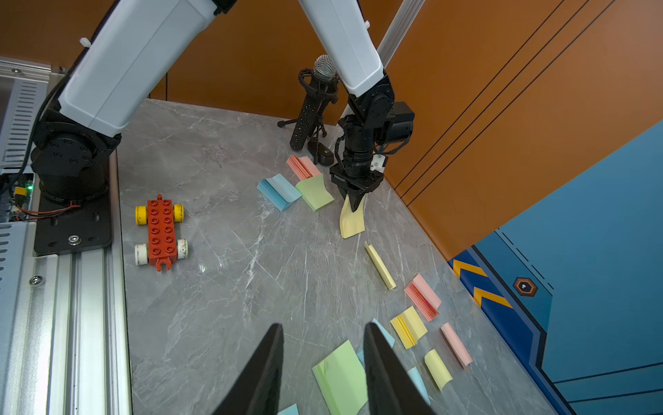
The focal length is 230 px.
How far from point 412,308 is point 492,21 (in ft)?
2.215

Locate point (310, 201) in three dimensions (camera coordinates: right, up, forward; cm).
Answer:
(-3.4, 0.4, 56.3)

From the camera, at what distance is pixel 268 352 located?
0.077 m

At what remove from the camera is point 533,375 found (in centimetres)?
57.7

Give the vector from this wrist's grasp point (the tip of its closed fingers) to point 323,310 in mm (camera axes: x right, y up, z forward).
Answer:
(-2, -128, 317)

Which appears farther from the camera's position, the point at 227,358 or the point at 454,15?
the point at 454,15

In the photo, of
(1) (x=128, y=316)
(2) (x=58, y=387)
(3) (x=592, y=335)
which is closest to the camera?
(2) (x=58, y=387)

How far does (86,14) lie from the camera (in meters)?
0.441

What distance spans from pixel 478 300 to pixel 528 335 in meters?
0.119

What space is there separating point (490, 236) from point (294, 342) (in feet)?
1.869

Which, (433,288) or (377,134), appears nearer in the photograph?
(377,134)

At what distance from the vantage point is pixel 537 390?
1.754ft

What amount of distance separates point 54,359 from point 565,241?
33.89 inches

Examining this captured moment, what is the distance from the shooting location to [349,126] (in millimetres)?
420

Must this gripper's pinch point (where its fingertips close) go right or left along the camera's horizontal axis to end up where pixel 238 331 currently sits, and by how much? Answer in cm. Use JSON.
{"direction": "left", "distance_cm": 12.4}

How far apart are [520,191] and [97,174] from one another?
0.833 metres

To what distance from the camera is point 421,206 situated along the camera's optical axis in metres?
0.765

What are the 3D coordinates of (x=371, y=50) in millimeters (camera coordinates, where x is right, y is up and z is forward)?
(61, 184, 301)

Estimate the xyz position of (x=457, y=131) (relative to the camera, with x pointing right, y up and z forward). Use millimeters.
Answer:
(379, 188, 660)

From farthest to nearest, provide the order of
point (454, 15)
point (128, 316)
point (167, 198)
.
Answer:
point (454, 15)
point (167, 198)
point (128, 316)

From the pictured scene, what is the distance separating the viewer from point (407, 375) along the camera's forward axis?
0.221ft

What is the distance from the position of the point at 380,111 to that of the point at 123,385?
0.459 m

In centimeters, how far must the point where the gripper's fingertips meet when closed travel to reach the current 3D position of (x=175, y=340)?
29.9

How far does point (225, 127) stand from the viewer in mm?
597

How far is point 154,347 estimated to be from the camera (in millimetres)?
283

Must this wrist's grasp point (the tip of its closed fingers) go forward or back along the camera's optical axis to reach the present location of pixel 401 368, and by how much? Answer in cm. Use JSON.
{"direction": "back", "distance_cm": 2.6}

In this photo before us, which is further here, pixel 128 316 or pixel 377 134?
pixel 377 134
